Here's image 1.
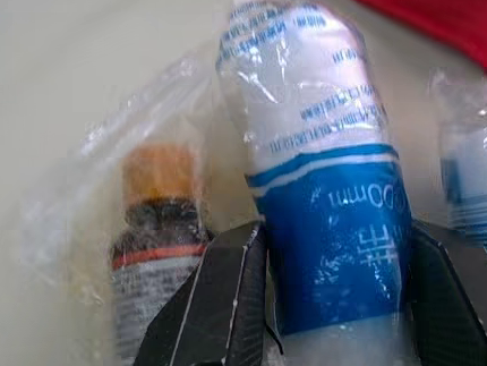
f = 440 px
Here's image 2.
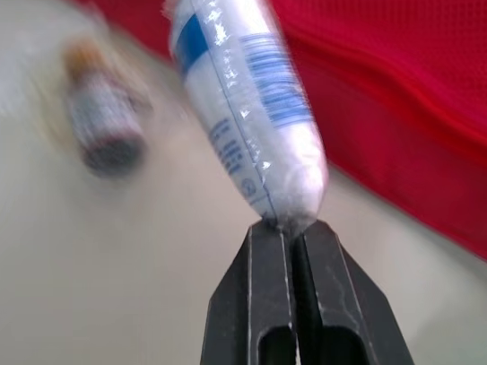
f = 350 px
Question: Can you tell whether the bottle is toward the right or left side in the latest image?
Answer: Left

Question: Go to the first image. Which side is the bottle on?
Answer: Left

